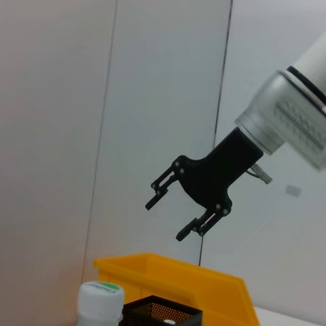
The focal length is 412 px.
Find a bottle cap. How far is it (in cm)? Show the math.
Position in the image: (100, 296)
Edge pixels: (78, 299), (123, 302)
Size in the image = sqrt((123 - 78)^2 + (302 - 299)^2) = 45 px
Physical size ≈ 3.0 cm
Depth = focal length * physical size / size in the image = 412 * 3.0 / 45 = 27.5 cm
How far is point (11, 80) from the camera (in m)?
0.536
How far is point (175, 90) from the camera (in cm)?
86.3
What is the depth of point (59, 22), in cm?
59.2
